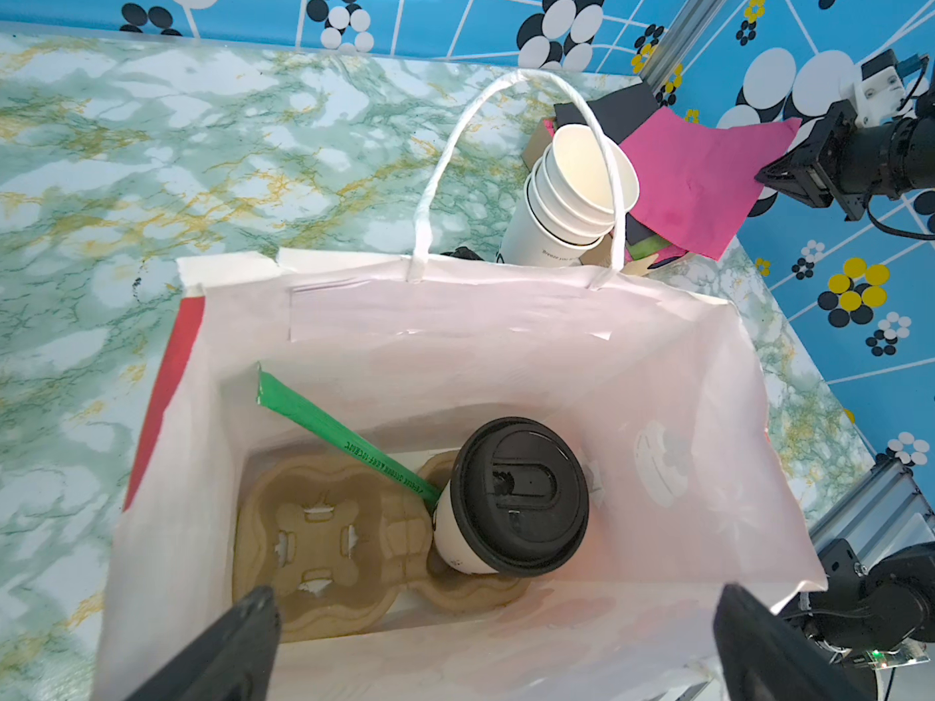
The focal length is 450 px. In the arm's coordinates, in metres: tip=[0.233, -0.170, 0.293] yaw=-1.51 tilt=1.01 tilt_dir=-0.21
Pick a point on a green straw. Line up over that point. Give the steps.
Green straw: pixel (278, 399)
Spot straight below the gripper: (345, 608)
Error right in the picture ≈ -0.055 m
Error up in the picture ≈ 0.071 m
Picture right, in the arm's axes = (cos(yaw), sin(yaw)) = (cos(-1.51), sin(-1.51)) = (0.061, -0.998)
Picture up, in the arm's axes = (-sin(yaw), cos(yaw)) = (0.998, 0.061)
Move = error right × picture right + error up × picture up = -0.055 × (0.061, -0.998) + 0.071 × (0.998, 0.061) = (0.068, 0.059) m
New position = tip + move = (0.233, -0.170) + (0.068, 0.059) = (0.301, -0.111) m
Length of the move = √(0.068² + 0.059²) = 0.090 m
Lined up before moving (within 0.02 m)? 0.090 ≥ 0.02, so no
